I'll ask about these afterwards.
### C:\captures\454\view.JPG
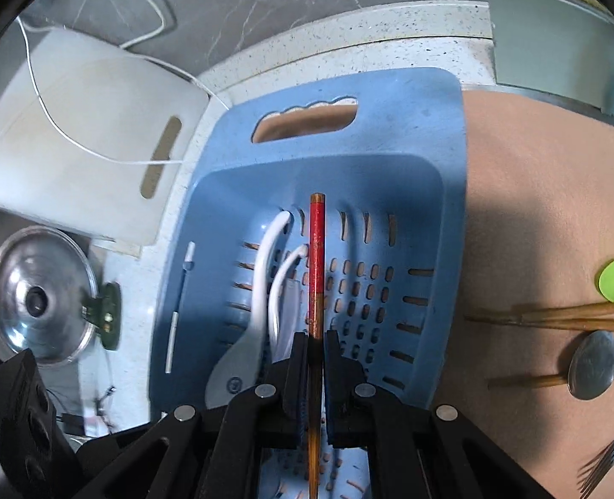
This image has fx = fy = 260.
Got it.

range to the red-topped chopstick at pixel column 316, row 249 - 11.7 centimeters
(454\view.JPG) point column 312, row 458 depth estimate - 10.8 centimeters
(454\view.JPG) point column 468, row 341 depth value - 11.1 centimeters
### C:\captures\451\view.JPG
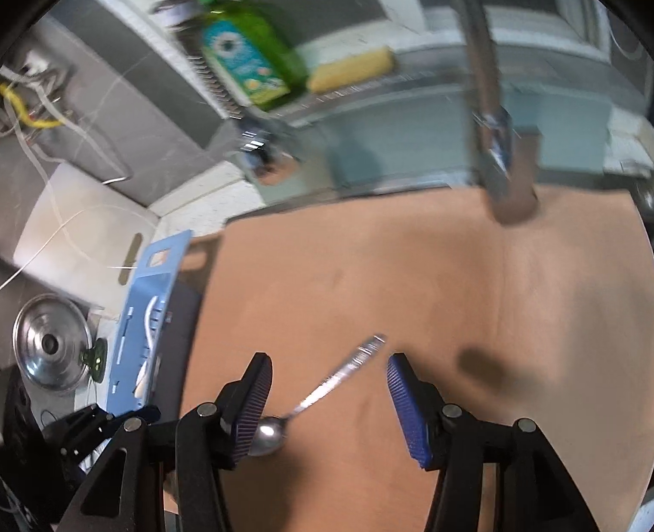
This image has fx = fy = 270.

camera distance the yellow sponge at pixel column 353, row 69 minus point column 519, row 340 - 14.2 centimeters
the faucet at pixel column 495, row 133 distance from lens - 15.5 centimeters
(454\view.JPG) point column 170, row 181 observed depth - 35.7 centimeters
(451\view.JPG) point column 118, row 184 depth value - 49.5 centimeters
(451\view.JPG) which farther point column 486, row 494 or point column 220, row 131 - point column 220, row 131
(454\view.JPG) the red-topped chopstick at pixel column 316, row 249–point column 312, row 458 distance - 11.2 centimeters
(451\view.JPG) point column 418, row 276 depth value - 20.4 centimeters
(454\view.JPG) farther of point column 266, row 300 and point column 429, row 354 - point column 266, row 300
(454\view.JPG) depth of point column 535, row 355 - 8.8 centimeters
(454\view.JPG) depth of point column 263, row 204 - 19.8 centimeters
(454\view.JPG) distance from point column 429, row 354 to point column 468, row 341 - 5.6 centimeters
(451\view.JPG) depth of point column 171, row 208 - 57.3 centimeters
